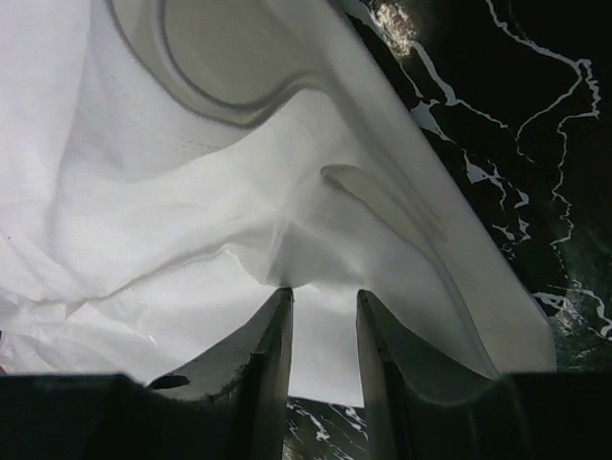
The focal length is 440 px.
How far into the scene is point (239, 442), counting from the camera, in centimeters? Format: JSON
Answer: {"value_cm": 6.1}
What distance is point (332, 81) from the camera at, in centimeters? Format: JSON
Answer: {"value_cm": 11.1}
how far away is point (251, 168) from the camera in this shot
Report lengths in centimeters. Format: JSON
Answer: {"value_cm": 14.3}
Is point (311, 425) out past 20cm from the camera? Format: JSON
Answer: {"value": true}
